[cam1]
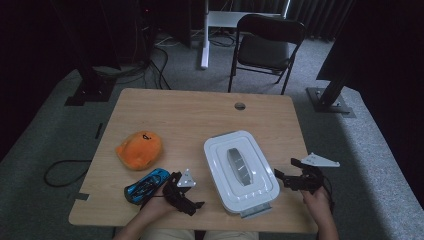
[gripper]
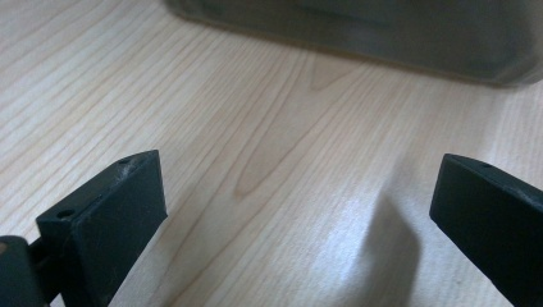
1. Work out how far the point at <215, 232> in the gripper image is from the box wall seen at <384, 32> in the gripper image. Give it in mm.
128
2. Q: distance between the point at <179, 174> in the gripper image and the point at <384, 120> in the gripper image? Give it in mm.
89
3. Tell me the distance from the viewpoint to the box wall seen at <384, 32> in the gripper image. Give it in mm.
143
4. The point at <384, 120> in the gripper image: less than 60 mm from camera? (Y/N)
N
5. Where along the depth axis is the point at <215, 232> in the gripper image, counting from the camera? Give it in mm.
99
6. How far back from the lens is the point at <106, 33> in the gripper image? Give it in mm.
134
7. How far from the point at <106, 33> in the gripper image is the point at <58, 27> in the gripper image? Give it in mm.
24
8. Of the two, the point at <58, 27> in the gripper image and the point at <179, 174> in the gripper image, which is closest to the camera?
point at <179, 174> in the gripper image
